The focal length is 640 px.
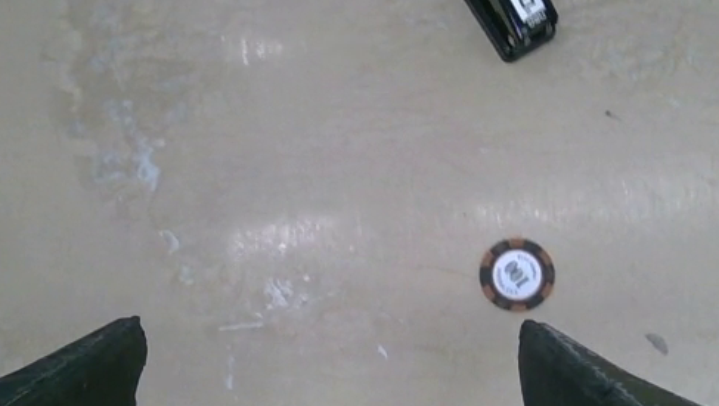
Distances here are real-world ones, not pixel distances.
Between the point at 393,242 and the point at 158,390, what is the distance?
0.161m

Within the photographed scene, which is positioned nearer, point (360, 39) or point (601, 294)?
point (601, 294)

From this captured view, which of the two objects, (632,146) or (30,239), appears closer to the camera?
(632,146)

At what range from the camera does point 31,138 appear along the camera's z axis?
0.385 meters

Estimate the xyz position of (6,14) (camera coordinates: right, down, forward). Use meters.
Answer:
(-0.216, -0.115, 0.393)

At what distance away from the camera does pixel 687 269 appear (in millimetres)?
334

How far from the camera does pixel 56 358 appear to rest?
11.3 cm

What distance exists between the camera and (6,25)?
1.287 feet

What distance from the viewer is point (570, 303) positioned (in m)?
0.340

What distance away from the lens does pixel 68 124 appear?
0.382m

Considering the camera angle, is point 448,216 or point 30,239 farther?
point 30,239

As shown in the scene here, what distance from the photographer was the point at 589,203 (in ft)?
1.123

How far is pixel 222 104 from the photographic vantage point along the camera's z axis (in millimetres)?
371

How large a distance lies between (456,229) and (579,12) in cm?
13.7

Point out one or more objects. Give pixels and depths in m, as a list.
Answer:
- table [691,166]: 0.338 m

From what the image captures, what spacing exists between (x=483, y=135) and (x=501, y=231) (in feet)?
0.177

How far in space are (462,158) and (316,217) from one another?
0.289 feet

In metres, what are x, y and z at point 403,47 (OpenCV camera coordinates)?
(0.025, -0.087, 0.361)
